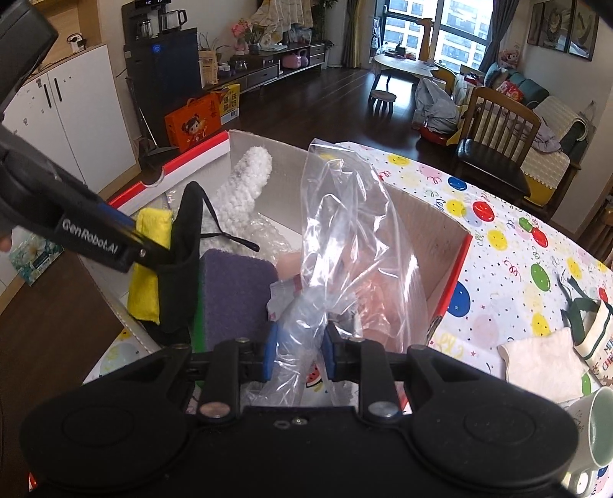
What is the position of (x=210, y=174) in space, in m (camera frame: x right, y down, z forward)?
(-0.101, -0.097, 0.299)

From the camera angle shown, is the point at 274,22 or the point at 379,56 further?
the point at 379,56

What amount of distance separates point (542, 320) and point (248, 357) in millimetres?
372

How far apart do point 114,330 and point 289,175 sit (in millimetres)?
1094

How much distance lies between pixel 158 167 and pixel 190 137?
331 millimetres

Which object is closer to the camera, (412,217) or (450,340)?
(412,217)

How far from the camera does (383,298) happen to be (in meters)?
0.17

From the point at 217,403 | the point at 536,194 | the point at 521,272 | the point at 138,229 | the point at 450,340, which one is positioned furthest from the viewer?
the point at 536,194

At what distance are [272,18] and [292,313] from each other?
11.043ft

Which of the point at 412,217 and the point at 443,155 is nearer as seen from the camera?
the point at 412,217

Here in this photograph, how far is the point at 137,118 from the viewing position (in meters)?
1.69

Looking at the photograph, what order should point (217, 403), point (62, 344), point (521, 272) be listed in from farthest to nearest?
point (62, 344)
point (521, 272)
point (217, 403)

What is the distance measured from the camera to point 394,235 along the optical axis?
0.18 metres

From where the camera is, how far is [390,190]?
23.3 cm

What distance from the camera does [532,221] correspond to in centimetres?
38.8

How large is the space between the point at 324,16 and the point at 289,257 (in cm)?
440.8

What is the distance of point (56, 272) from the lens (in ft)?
3.73

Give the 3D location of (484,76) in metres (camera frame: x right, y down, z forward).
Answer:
(2.519, -2.538, 2.693)

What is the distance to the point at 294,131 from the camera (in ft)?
6.79

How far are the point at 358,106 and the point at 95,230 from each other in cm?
292.7

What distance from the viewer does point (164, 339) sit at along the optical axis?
7.96 inches

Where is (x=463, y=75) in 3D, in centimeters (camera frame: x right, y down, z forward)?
(225.2, -257.3, 283.7)

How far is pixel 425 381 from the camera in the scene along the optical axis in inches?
2.94
